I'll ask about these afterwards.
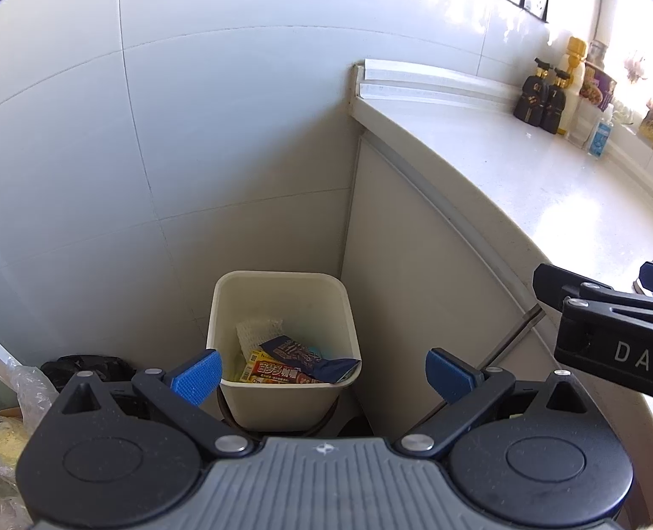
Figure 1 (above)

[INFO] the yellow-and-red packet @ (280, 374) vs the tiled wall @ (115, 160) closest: The tiled wall.
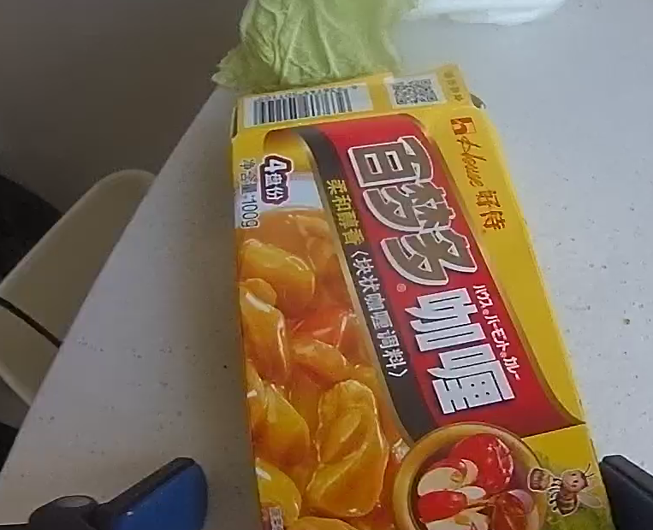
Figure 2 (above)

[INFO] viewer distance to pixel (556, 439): 4.4 in.
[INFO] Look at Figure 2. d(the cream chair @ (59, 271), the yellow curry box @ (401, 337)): 19.4 in.
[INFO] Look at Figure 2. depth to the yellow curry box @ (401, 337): 4.9 in.
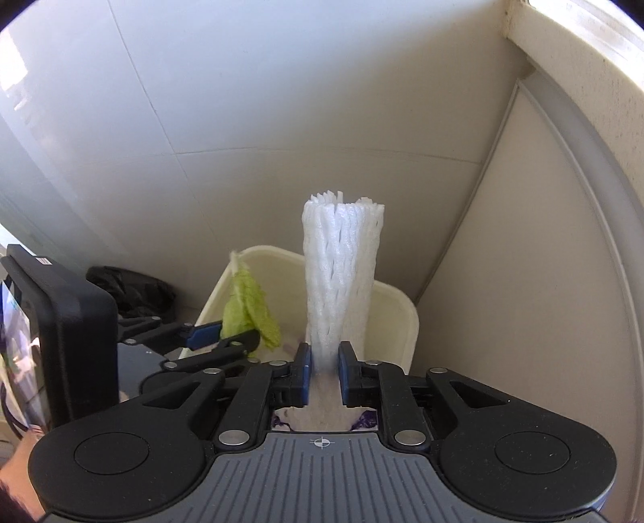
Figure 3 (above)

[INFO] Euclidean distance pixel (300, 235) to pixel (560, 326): 13.3 in.
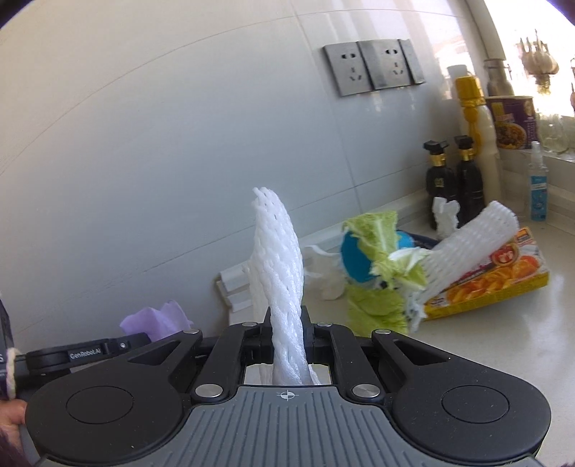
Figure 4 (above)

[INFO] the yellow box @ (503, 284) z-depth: 7.9 in.
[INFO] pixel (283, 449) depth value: 1.5 in.
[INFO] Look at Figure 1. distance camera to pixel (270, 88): 12.9 in.
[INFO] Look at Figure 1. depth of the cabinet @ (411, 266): 15.0 in.
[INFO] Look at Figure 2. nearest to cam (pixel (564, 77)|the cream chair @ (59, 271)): Pixel (564, 77).
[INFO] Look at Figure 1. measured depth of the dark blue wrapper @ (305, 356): 19.2 in.
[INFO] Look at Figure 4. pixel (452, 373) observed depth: 2.2 in.
